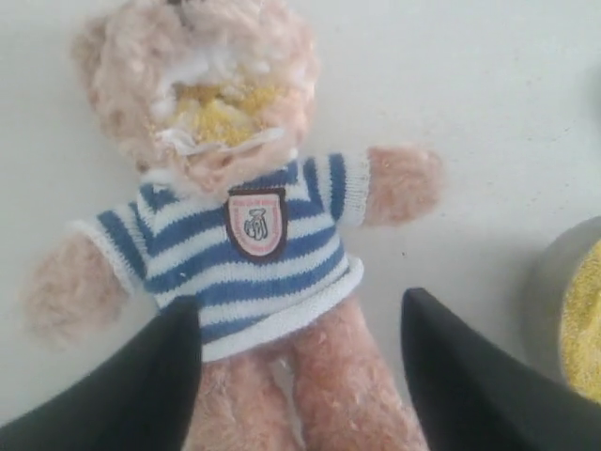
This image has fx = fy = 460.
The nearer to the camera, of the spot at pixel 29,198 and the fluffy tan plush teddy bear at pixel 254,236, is the fluffy tan plush teddy bear at pixel 254,236.
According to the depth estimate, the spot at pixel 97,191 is 29.6 cm from the camera.
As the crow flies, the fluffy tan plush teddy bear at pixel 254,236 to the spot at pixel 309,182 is 4.8 cm.
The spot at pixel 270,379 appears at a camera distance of 24.1 cm.
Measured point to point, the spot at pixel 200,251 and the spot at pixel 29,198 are 13.7 cm apart.
